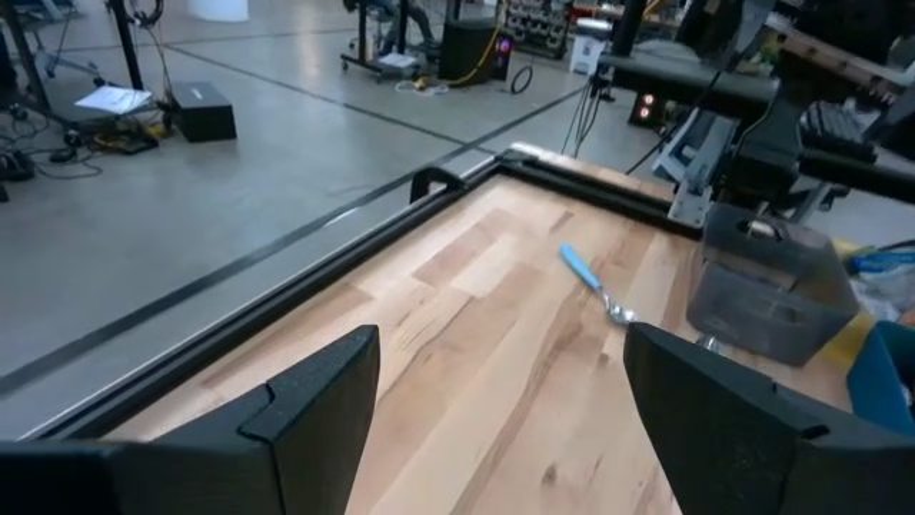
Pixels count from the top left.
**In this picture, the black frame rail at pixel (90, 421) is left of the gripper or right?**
left

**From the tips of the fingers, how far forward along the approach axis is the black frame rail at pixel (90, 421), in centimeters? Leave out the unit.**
15.8

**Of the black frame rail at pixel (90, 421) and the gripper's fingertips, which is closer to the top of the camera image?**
the gripper's fingertips

